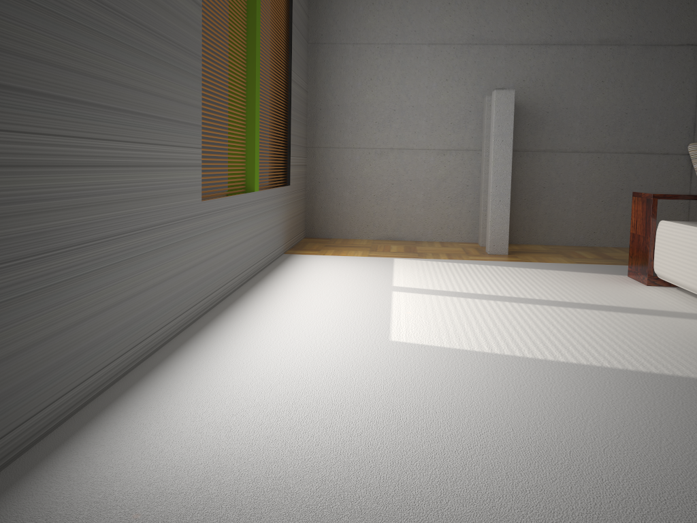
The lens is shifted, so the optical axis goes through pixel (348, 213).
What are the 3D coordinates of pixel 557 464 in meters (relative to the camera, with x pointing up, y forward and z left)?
(-0.76, 1.82, -0.63)

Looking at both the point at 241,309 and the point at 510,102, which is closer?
the point at 241,309

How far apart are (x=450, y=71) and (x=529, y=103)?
0.99 m

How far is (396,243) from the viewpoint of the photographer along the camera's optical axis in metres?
6.92

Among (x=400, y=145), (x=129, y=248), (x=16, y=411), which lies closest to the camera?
(x=16, y=411)

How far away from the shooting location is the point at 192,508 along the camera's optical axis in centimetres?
155

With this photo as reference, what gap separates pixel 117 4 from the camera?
2.33m

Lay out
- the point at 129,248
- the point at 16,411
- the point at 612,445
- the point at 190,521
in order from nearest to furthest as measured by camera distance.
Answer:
1. the point at 190,521
2. the point at 16,411
3. the point at 612,445
4. the point at 129,248

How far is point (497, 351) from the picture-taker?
115 inches

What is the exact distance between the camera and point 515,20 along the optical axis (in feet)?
22.7

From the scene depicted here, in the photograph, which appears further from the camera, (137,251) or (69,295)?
(137,251)

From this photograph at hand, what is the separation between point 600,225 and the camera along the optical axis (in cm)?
700

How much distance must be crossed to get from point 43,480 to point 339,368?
126 cm

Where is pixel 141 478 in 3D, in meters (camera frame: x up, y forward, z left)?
(-0.74, 1.69, 0.58)

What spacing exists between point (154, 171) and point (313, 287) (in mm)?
1891

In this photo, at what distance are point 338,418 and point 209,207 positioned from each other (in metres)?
1.80

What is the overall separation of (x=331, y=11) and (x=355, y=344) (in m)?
5.08

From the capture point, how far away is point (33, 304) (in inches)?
72.5

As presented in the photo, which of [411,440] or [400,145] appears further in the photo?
[400,145]

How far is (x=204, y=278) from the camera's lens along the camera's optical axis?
349cm

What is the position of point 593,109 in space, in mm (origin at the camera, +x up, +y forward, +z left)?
(1194, 6910, -2810)

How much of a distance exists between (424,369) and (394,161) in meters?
4.69

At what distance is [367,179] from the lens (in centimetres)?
718
